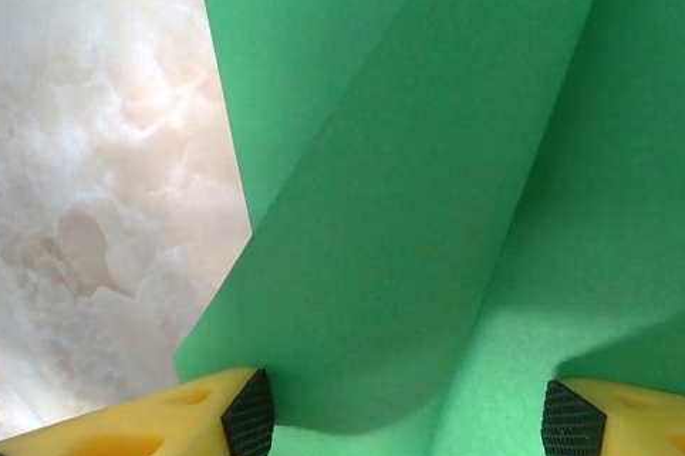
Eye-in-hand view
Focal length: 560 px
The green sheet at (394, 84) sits 5.1 centimetres from the gripper's fingertips.
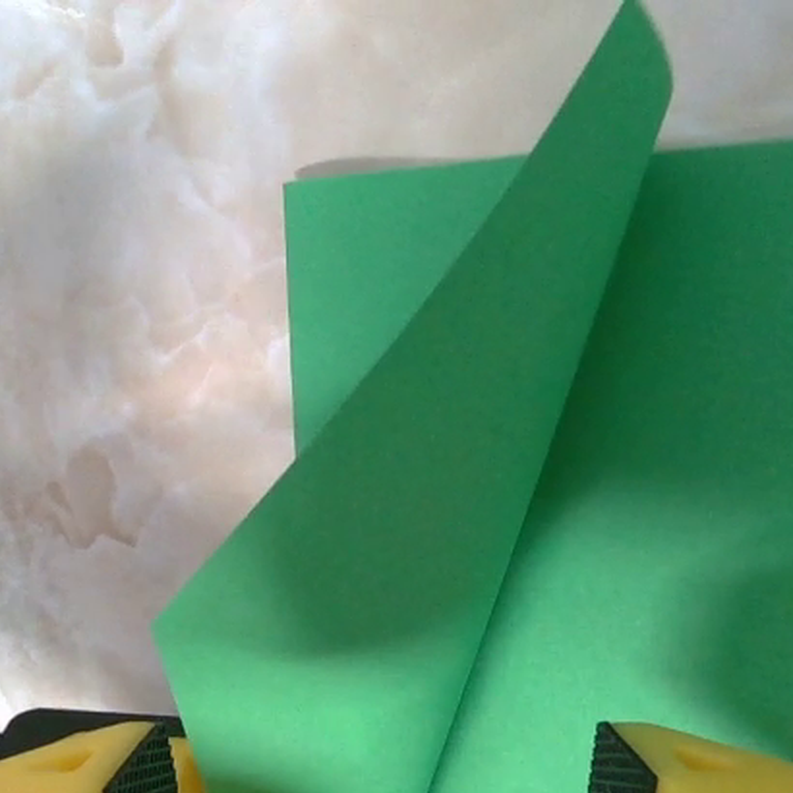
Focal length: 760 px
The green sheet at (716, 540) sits 5.0 centimetres from the gripper's fingertips.
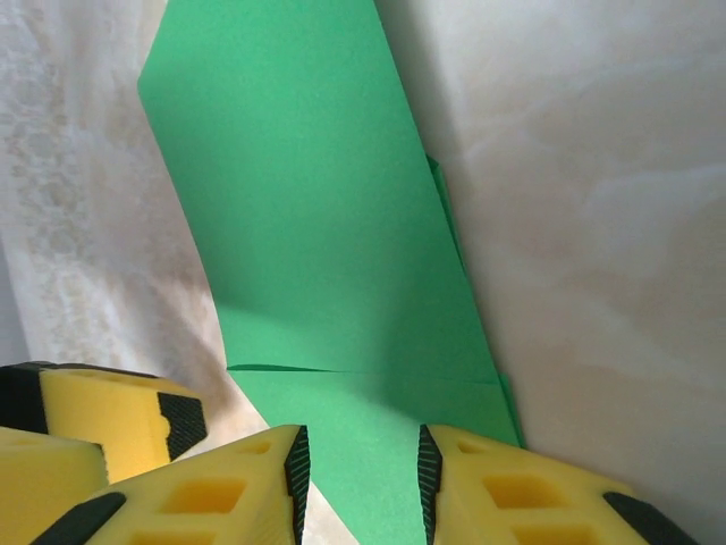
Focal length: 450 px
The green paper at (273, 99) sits 8.1 centimetres from the gripper's fingertips.
